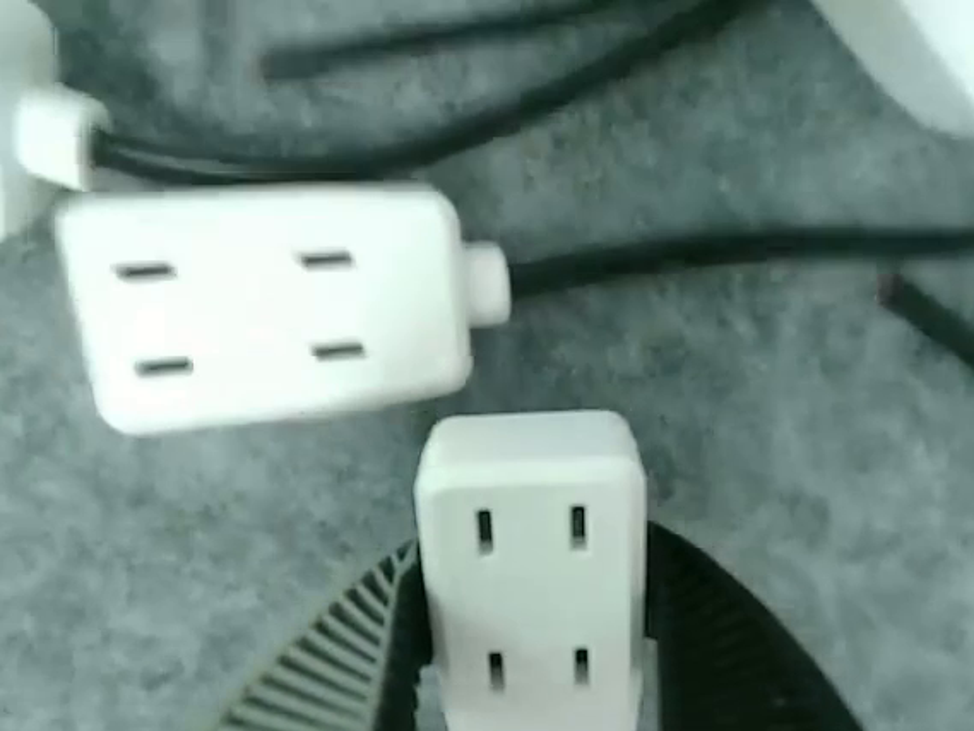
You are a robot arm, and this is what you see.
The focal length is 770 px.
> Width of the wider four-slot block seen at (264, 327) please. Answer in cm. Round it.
3 centimeters
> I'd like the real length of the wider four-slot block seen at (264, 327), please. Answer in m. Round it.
0.06 meters
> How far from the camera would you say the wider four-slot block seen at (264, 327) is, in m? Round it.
0.10 meters
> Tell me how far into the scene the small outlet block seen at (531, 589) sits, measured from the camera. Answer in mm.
105 millimeters
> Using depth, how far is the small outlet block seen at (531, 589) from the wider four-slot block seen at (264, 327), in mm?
49 millimeters
